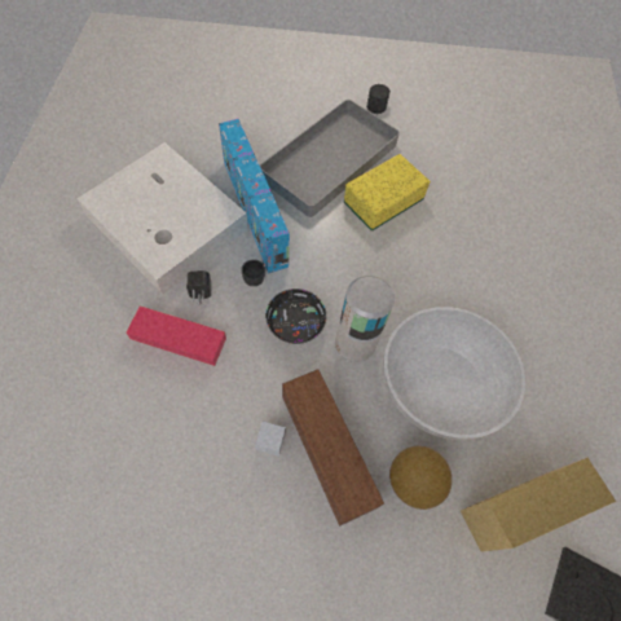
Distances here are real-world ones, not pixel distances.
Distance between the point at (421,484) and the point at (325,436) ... 110 mm
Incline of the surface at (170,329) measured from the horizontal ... 0 degrees
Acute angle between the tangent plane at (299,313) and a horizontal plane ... 0 degrees
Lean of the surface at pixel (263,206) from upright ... 90 degrees
